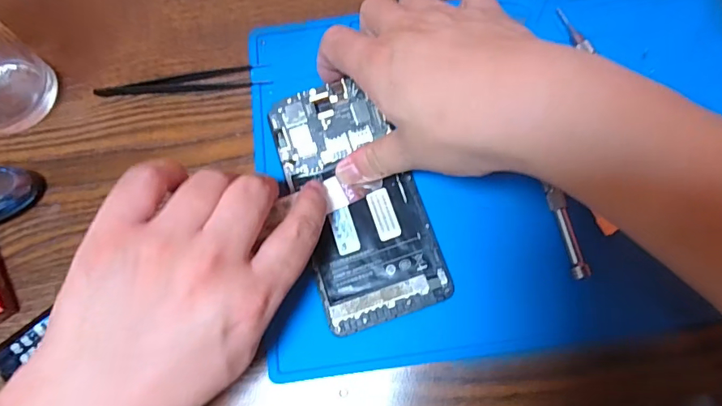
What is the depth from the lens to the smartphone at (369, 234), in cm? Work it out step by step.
Opposite edges: (312, 87), (393, 319)
True span across the view ≈ 14.7 cm
Span in pixels = √((393 − 312)² + (319 − 87)²) = 246 px
Focal length ≈ 460 px
Distance from the camera = focal length × true span / span in pixels = 460 × 14.7 / 246 = 27.5 cm
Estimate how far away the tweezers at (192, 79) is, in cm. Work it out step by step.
Opposite edges: (94, 94), (252, 76)
True span across the view ≈ 10.6 cm
Span in pixels = √((252 − 94)² + (94 − 76)²) = 159 px
Distance from the camera = focal length × true span / span in pixels = 460 × 10.6 / 159 = 30.7 cm
